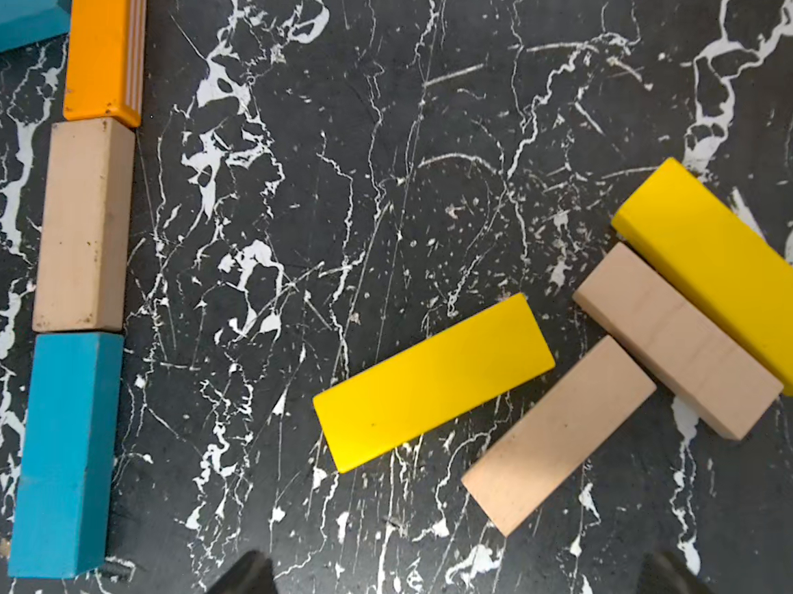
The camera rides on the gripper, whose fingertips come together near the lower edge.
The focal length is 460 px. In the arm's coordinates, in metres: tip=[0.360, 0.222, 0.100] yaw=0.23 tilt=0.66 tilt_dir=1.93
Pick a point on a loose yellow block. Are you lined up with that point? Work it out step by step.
Loose yellow block: pixel (431, 385)
Spot straight below the gripper: (480, 502)
Error right in the picture: about -0.019 m
Error up in the picture: about 0.038 m
Picture right, in the arm's axes = (cos(yaw), sin(yaw)) = (cos(0.23), sin(0.23)) = (0.974, 0.228)
Picture up, in the arm's axes = (-sin(yaw), cos(yaw)) = (-0.228, 0.974)
Move = error right * picture right + error up * picture up = -0.019 * (0.974, 0.228) + 0.038 * (-0.228, 0.974) = (-0.027, 0.033) m
New position = tip + move = (0.360, 0.222) + (-0.027, 0.033) = (0.333, 0.255) m
Distance to move = sqrt((-0.027)^2 + 0.033^2) = 0.043 m
Lined up (within 0.02 m)? 0.043 >= 0.02, so no
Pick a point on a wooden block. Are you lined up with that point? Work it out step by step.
Wooden block: pixel (82, 224)
Spot straight below the gripper: (480, 502)
Error right in the picture: about -0.172 m
Error up in the picture: about 0.101 m
Picture right, in the arm's axes = (cos(yaw), sin(yaw)) = (cos(0.23), sin(0.23)) = (0.974, 0.228)
Picture up, in the arm's axes = (-sin(yaw), cos(yaw)) = (-0.228, 0.974)
Move = error right * picture right + error up * picture up = -0.172 * (0.974, 0.228) + 0.101 * (-0.228, 0.974) = (-0.191, 0.059) m
New position = tip + move = (0.360, 0.222) + (-0.191, 0.059) = (0.169, 0.281) m
Distance to move = sqrt((-0.191)^2 + 0.059^2) = 0.200 m
Lined up (within 0.02 m)? 0.200 >= 0.02, so no
